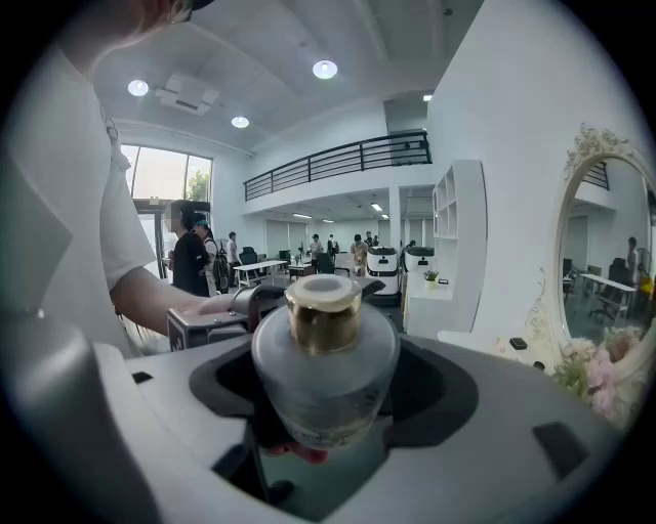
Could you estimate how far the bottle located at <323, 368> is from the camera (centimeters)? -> Its depth is about 6.2 centimeters.
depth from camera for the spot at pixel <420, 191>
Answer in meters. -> Close to 3.168 meters.
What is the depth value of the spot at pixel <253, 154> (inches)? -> 189.1 inches or so.
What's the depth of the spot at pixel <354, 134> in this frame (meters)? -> Maybe 3.276 meters.
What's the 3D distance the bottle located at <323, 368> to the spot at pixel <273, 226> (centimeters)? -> The distance is about 673.8 centimeters.
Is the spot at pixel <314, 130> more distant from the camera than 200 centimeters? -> Yes.
